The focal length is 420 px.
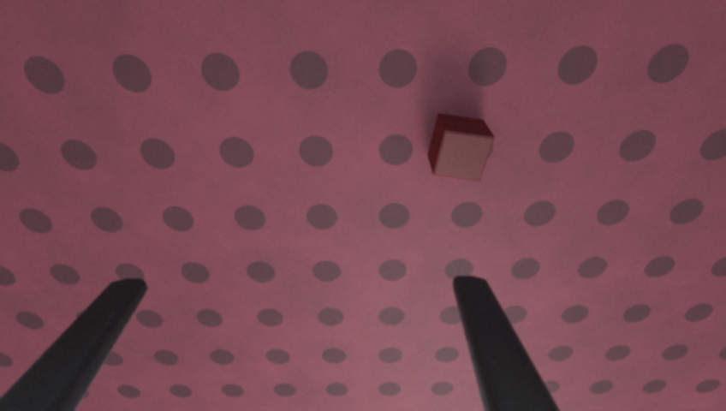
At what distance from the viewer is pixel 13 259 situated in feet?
1.11

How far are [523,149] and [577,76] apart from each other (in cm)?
5.4

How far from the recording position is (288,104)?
26.8 centimetres

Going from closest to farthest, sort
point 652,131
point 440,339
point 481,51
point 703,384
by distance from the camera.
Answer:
point 481,51
point 652,131
point 440,339
point 703,384

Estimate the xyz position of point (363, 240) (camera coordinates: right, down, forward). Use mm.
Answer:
(0, 27, 328)

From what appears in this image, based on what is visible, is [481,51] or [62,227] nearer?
[481,51]

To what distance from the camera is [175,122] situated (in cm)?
27.5

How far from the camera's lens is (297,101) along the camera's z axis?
0.27 meters

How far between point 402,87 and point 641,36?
142 millimetres

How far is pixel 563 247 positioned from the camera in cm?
33.1

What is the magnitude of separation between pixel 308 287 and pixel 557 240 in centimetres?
20.5

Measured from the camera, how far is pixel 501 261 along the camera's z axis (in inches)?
13.38

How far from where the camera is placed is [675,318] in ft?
1.23

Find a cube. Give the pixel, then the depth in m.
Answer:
(460, 146), 0.251 m

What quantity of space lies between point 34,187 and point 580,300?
0.44 m

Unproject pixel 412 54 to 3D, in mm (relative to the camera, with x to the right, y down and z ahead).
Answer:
(30, -91, 251)

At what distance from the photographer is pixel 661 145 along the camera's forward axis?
283 millimetres
